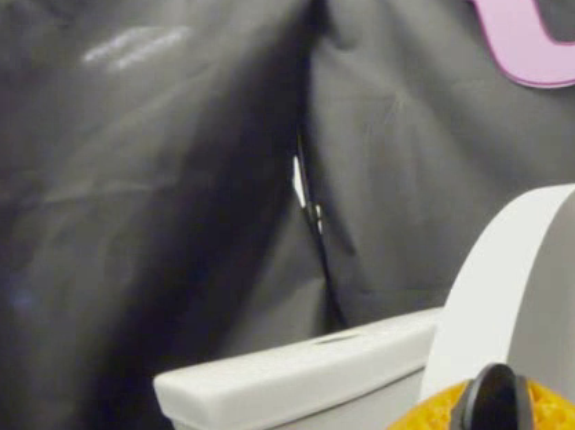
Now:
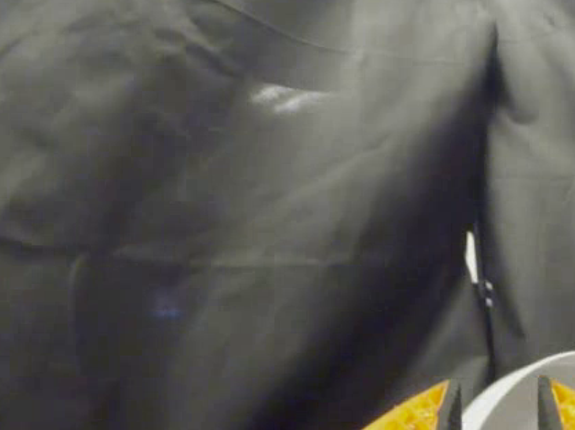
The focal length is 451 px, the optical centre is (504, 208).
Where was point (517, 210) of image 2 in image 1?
[340, 130]
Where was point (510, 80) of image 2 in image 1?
[334, 11]
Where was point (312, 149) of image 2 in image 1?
[134, 81]
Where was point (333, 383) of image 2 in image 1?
[173, 316]
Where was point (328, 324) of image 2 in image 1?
[161, 253]
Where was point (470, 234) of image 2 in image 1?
[296, 158]
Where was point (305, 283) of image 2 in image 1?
[135, 212]
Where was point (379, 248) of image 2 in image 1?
[203, 175]
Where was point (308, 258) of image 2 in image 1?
[135, 187]
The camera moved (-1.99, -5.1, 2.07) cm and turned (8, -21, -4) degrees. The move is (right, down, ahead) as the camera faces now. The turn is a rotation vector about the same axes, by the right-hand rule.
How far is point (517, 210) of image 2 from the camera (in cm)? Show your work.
Same point in image 1: (340, 130)
Lens distortion: too large to triangulate
Estimated depth ≈ 80.3 cm
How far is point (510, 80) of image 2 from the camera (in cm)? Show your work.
Same point in image 1: (334, 11)
Lens distortion: too large to triangulate
Estimated depth ≈ 89.9 cm
